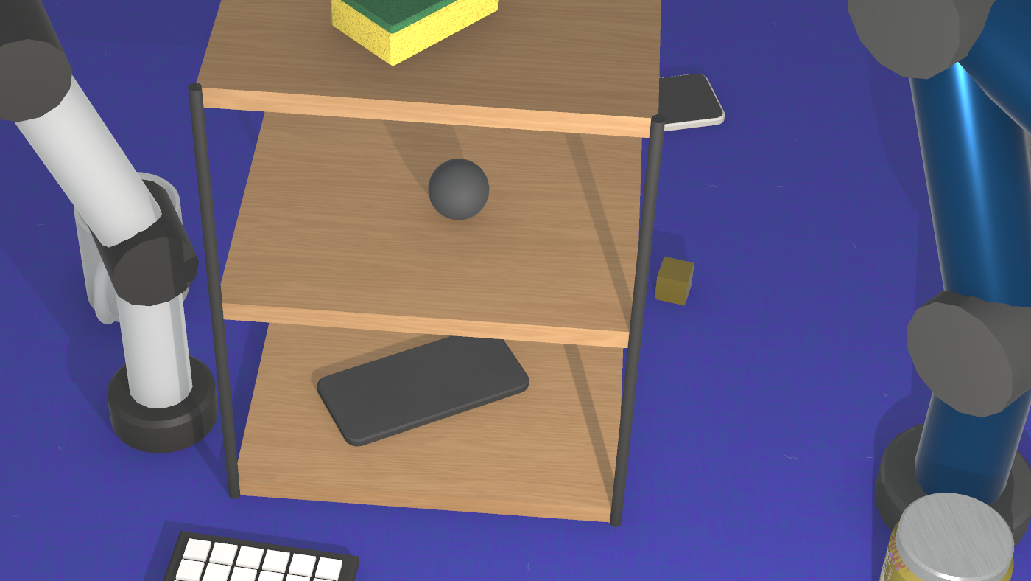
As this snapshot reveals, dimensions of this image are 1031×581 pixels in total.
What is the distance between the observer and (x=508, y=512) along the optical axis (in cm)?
145.0

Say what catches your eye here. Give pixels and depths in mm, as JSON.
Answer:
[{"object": "phone", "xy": [420, 386], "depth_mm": 1511}, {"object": "ball", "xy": [458, 189], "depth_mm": 1361}]

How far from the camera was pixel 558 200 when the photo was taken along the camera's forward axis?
1410mm

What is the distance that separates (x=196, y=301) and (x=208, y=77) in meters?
0.428

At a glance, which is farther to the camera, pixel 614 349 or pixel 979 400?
pixel 614 349

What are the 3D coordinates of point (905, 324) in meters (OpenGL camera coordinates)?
(0.318, -0.028, -1.613)

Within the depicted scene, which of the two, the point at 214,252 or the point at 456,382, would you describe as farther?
the point at 456,382

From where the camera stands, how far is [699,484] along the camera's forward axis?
4.856ft

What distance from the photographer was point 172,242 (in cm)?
135.4

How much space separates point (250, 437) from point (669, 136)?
0.516m

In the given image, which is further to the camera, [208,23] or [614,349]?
[208,23]

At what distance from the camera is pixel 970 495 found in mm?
1414

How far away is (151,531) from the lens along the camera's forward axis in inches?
56.28

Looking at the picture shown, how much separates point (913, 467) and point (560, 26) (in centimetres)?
44.4

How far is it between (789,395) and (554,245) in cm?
28.0

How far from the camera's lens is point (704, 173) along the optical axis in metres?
1.744

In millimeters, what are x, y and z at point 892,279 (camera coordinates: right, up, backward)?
(316, 10, -1652)

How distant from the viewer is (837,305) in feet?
5.337
